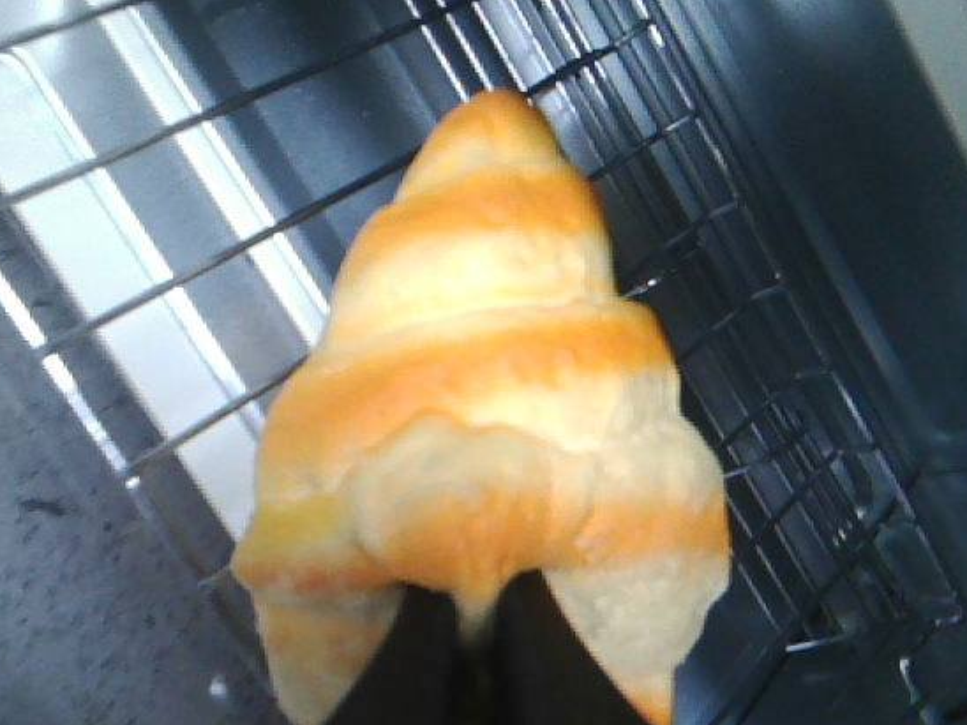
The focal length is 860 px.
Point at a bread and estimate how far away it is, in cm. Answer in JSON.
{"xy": [477, 429], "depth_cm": 10.8}
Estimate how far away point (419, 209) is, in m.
0.12
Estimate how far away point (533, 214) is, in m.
0.12
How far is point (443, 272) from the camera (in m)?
0.12
